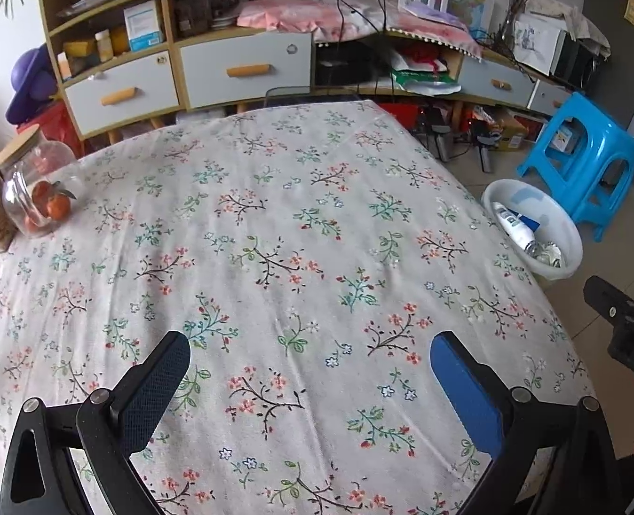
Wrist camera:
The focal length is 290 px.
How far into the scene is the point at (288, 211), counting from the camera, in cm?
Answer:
29.8 centimetres
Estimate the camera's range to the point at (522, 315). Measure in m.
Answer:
0.230 metres
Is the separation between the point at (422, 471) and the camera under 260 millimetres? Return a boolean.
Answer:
true
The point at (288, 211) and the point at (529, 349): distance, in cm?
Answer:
28.2 centimetres
